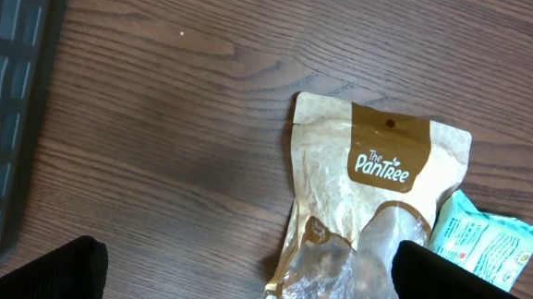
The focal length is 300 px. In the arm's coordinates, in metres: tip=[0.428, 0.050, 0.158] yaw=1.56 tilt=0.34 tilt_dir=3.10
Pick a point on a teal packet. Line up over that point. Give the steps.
Teal packet: pixel (486, 241)
Where the gripper would land: (242, 165)
Offset right in the image ~ 0.197 m
Offset up in the image ~ -0.055 m
Image right, in the arm's axes = (cos(yaw), sin(yaw)) = (cos(1.56), sin(1.56)) = (0.011, 1.000)
Image up, in the arm's axes = (-sin(yaw), cos(yaw)) = (-1.000, 0.011)
Move = offset right * image right + offset up * image up = 0.197 * (0.011, 1.000) + (-0.055) * (-1.000, 0.011) = (0.057, 0.196) m
Target = tip + move = (0.428, 0.050) + (0.057, 0.196) = (0.485, 0.246) m
Length of the move = sqrt(0.057**2 + 0.196**2) = 0.204 m
Lined up already (within 0.02 m)? 0.204 >= 0.02, so no
